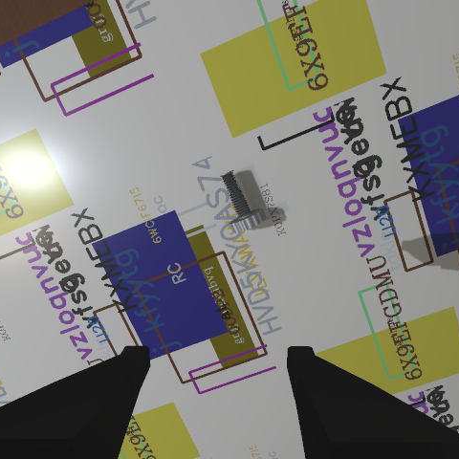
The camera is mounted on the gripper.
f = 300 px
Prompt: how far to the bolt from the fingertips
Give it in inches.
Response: 8.0 inches

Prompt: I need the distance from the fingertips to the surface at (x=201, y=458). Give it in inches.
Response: 14.9 inches

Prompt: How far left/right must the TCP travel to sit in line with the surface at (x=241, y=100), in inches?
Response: right: 0.4 inches

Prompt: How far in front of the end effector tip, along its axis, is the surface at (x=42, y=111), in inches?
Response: 9.1 inches

